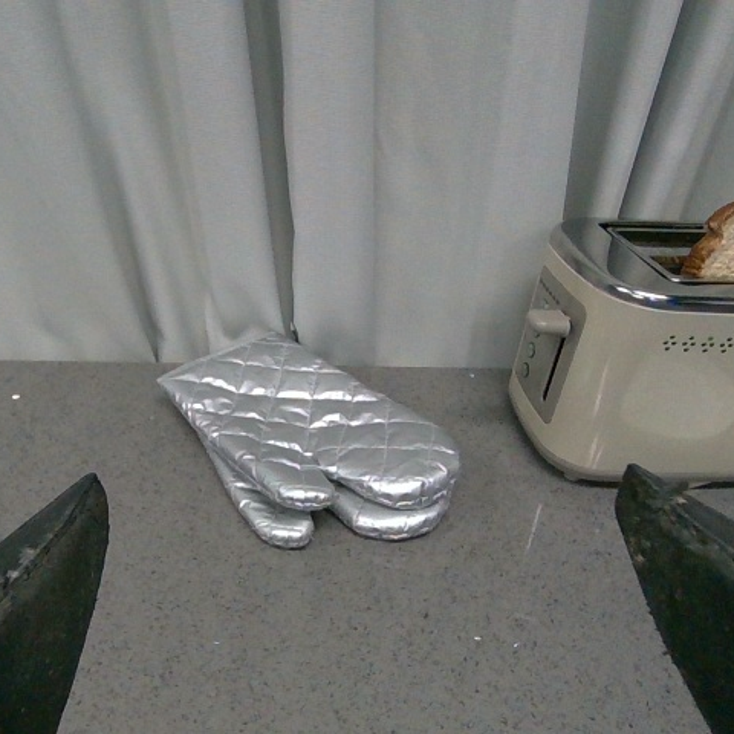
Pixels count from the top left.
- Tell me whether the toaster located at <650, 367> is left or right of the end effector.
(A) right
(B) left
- A
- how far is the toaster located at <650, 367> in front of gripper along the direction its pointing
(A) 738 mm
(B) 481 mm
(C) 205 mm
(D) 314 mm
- D
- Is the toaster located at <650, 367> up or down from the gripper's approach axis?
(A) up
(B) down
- B
